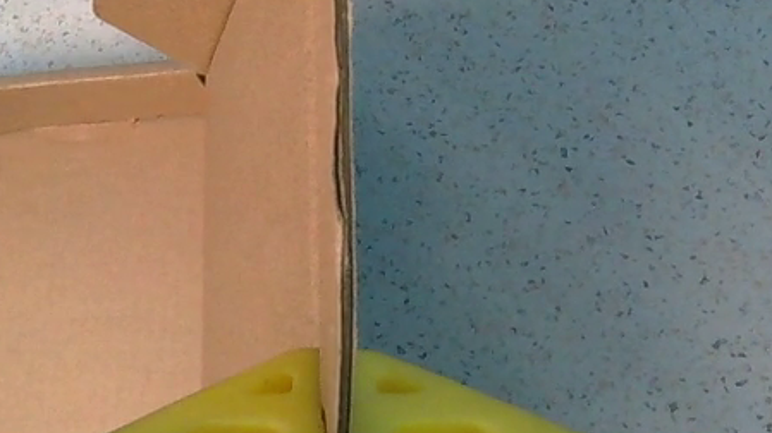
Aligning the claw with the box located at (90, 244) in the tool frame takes 11.6 centimetres to the left and 11.7 centimetres down.
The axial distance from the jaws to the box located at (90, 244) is 19.7 centimetres.
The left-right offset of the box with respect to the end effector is 11.6 centimetres to the left.
